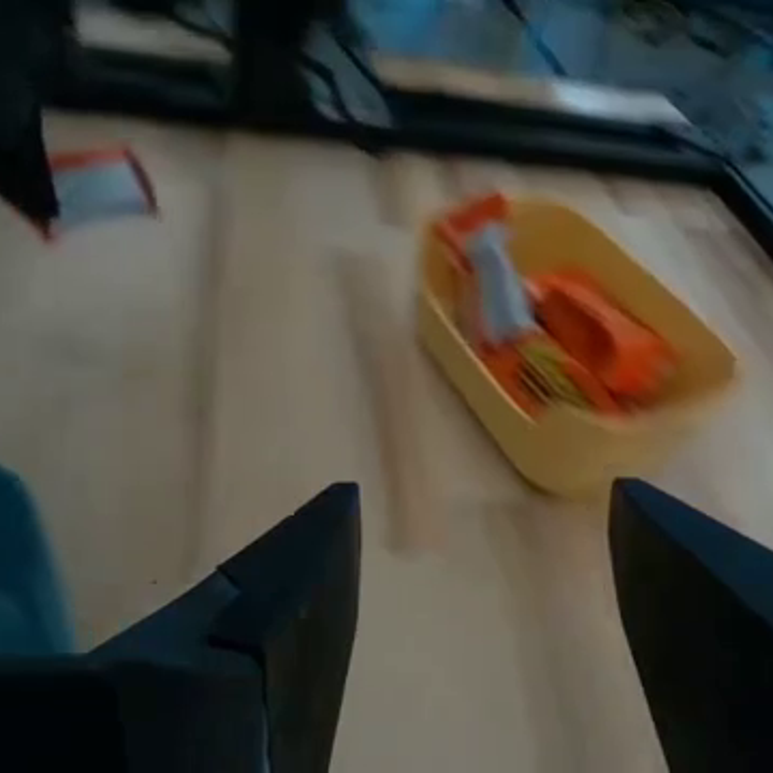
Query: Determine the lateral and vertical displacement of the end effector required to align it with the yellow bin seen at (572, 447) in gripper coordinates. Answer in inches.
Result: right: 2.3 in, down: 2.6 in
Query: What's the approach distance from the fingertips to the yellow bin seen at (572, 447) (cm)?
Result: approx. 16.2 cm
